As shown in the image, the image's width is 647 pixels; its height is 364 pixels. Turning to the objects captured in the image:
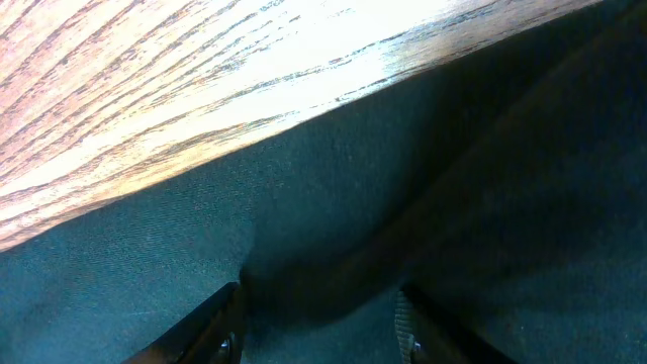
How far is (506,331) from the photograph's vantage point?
0.091 m

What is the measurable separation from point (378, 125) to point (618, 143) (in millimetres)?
54

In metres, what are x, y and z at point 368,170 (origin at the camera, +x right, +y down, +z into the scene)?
(0.013, -0.003, 0.091)

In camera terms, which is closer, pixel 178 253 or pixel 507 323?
pixel 507 323

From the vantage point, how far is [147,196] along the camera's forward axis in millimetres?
117

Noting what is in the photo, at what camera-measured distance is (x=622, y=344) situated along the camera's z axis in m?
0.083

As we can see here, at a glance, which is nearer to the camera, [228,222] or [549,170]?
[549,170]

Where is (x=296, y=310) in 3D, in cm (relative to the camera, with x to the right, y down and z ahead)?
(-0.8, 4.3, 10.9)

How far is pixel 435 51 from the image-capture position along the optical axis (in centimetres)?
8.0

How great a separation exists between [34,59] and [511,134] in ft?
0.493

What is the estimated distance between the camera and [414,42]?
8.1 centimetres

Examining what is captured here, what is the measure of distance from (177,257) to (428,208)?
0.286ft

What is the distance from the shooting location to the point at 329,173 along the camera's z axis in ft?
0.310

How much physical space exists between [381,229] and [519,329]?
0.153ft

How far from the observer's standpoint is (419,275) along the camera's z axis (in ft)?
0.311

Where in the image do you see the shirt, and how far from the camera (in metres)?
(456, 202), 0.088 metres

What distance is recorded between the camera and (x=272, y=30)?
0.088 m

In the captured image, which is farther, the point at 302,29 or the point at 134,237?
the point at 134,237
